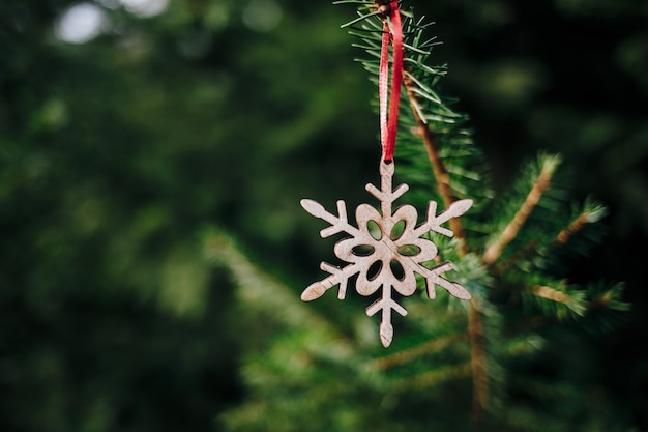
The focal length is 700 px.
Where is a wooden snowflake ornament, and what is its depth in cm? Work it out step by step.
Pixel: (386, 250)
Edges: (301, 295), (471, 204)
Span in pixels = √((471 − 301)² + (295 − 204)²) = 193 px
Actual span ≈ 8.0 cm
Distance = focal length × actual span ÷ span in pixels = 700 × 8.0 ÷ 193 = 29.0 cm
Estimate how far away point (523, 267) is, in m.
0.333
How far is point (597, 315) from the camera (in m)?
0.338
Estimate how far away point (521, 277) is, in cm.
33.1
